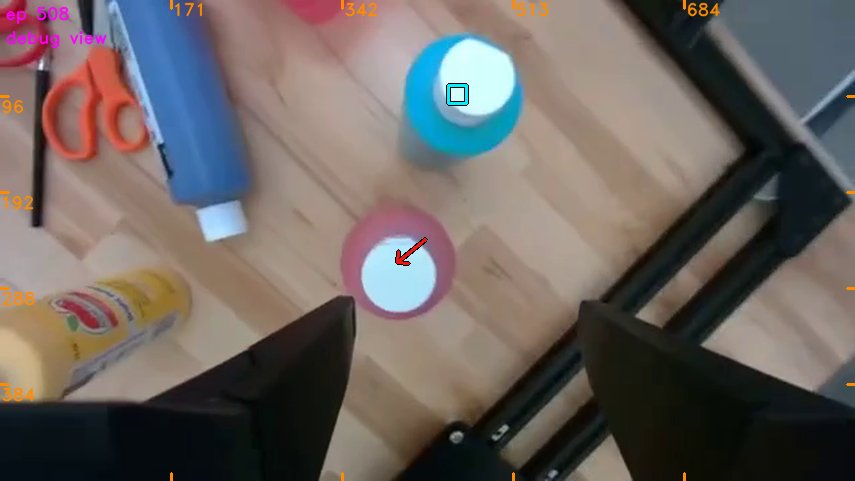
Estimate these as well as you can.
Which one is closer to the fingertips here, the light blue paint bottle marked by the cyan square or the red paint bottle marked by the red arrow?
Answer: red paint bottle
